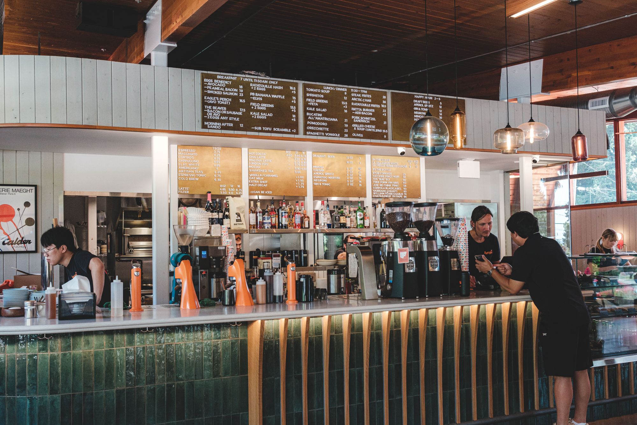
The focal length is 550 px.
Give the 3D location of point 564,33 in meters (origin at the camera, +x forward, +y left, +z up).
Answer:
(6.14, -2.75, 2.00)

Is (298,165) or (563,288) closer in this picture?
(563,288)

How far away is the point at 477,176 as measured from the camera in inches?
270

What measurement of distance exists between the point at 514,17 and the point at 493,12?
24.8 inches

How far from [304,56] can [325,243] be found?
2.44 meters

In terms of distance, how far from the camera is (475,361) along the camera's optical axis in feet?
13.1

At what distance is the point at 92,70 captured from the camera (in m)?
4.44

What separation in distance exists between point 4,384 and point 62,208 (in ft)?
10.5

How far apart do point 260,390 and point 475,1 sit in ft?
13.6

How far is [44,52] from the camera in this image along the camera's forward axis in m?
6.83

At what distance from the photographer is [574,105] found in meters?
8.18

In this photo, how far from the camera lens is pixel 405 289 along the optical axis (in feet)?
12.5

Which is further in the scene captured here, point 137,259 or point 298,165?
point 137,259

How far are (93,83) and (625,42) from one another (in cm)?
603

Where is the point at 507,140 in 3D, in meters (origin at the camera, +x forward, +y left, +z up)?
(4.14, -1.43, 0.54)

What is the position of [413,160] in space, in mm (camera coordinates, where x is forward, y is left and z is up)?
(6789, -1170, 637)

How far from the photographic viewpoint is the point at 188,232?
5.31m

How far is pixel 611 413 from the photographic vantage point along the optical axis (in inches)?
176

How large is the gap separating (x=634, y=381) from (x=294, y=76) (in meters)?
5.55

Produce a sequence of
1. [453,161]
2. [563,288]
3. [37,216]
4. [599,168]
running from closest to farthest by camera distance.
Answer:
[563,288] → [37,216] → [453,161] → [599,168]

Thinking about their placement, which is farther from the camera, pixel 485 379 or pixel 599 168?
pixel 599 168

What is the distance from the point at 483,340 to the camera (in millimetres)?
4035

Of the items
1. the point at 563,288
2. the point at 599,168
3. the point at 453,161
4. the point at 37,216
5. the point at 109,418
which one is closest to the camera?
the point at 109,418
